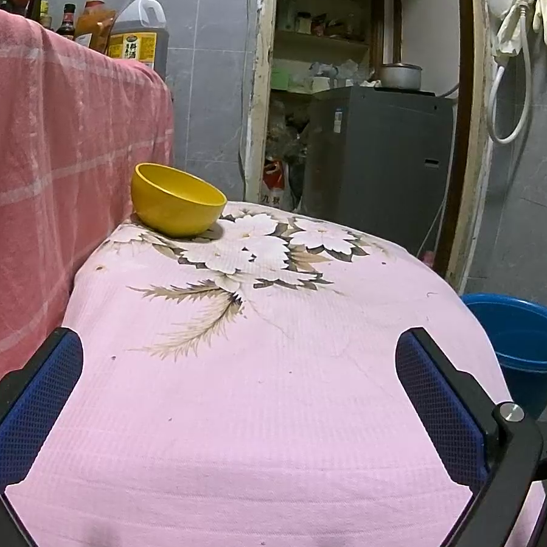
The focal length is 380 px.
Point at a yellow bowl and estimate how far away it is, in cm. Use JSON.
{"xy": [173, 202], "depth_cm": 46.1}
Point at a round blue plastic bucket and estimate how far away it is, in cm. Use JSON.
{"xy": [535, 342], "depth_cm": 50.1}
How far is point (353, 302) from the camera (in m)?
0.38
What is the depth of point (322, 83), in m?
2.14
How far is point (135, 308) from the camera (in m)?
0.31
